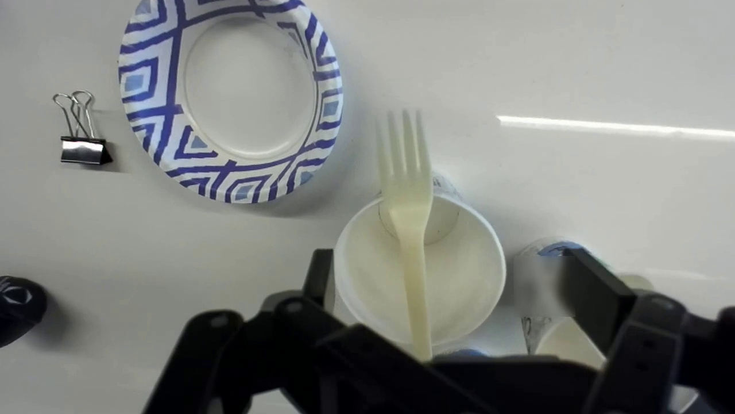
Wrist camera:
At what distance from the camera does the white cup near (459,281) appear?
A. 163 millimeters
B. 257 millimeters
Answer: B.
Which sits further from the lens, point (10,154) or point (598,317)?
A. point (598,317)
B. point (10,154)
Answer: B.
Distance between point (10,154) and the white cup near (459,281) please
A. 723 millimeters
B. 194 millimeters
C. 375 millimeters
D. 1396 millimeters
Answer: C.
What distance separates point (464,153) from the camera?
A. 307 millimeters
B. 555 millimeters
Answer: A.
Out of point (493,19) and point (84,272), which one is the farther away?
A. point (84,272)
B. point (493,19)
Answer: A.
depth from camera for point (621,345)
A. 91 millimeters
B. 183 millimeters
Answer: A.
